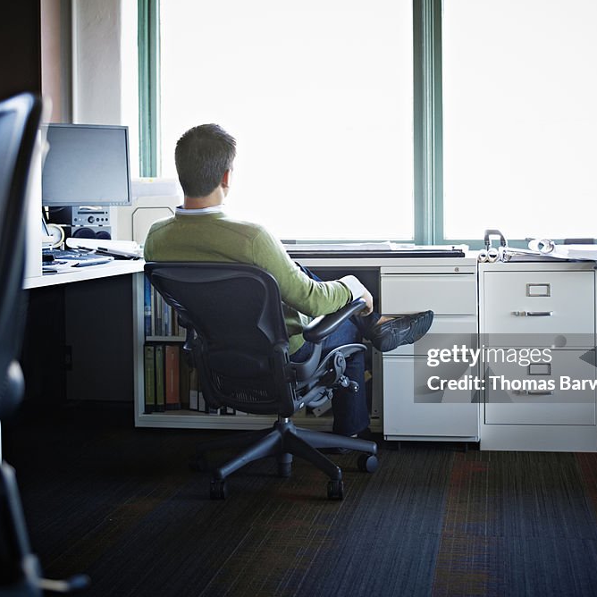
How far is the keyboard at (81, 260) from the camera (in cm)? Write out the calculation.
Endpoints: (42, 261), (112, 259)
Physical size ≈ 23.1 cm
Size in pixels = sqrt((112 - 42)^2 + (261 - 259)^2) = 70 px
Focal length ≈ 810 px
Depth = focal length * physical size / size in pixels = 810 * 23.1 / 70 = 267.3 cm
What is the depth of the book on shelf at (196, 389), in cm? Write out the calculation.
Endpoints: (195, 368), (195, 411)
Physical size ≈ 17.6 cm
Size in pixels = 411 - 368 = 43 px
Depth = focal length * physical size / size in pixels = 810 * 17.6 / 43 = 331.5 cm
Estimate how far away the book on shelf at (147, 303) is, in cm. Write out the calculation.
Endpoints: (147, 278), (147, 336)
Physical size ≈ 24.1 cm
Size in pixels = 336 - 278 = 58 px
Depth = focal length * physical size / size in pixels = 810 * 24.1 / 58 = 336.6 cm
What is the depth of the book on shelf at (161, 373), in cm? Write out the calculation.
Endpoints: (160, 343), (161, 411)
Physical size ≈ 28.0 cm
Size in pixels = sqrt((161 - 160)^2 + (411 - 343)^2) = 68 px
Depth = focal length * physical size / size in pixels = 810 * 28.0 / 68 = 333.5 cm
